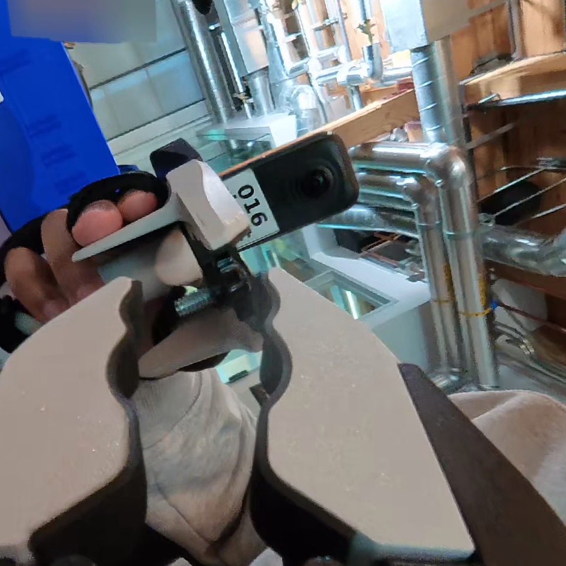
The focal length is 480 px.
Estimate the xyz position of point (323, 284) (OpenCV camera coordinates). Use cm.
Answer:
(31.6, 3.6, 460.4)

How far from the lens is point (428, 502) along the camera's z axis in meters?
0.07

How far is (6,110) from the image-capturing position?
1.130 feet

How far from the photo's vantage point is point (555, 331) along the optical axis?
3.52m

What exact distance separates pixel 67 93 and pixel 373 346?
13.66 inches

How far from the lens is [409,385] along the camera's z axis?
0.304 feet

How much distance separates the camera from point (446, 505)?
0.07 m

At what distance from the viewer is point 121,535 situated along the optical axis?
0.07m

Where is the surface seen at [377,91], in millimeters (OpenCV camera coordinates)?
(681, -1480, 4100)

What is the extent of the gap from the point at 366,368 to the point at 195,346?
0.10m

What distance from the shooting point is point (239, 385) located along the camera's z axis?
491.4cm

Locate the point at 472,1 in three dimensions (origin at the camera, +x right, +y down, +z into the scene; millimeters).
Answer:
(1141, -1761, 3445)

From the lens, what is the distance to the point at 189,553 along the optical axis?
0.38 m

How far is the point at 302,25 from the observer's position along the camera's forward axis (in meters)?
4.62
